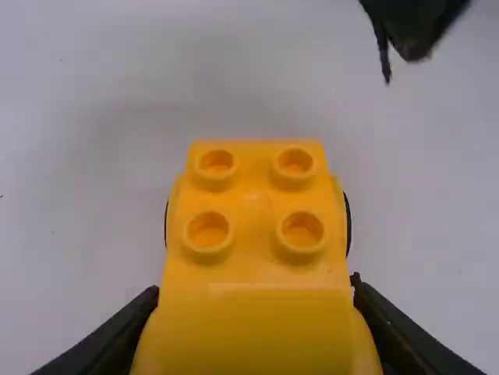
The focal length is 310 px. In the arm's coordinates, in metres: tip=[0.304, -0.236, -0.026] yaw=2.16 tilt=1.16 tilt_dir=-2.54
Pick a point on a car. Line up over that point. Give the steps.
Car: pixel (253, 258)
Spot straight below the gripper: (257, 301)
Gap right in the picture ~ 0.001 m
Gap up in the picture ~ -0.009 m, after correcting for the viewing angle (in raw pixels, the point is above the landing spot)
Picture right, in the arm's axes = (cos(yaw), sin(yaw)) = (cos(2.16), sin(2.16)) = (-0.556, 0.831)
Picture up, in the arm's axes = (-sin(yaw), cos(yaw)) = (-0.831, -0.556)
Move = gap right * picture right + gap up * picture up = 0.001 * (-0.556, 0.831) + (-0.009) * (-0.831, -0.556) = (0.007, 0.006) m
New position = tip + move = (0.304, -0.236) + (0.007, 0.006) = (0.311, -0.230) m
Length of the move = sqrt(0.007**2 + 0.006**2) = 0.009 m
Already lined up (within 0.02 m)? 0.009 < 0.02, so yes
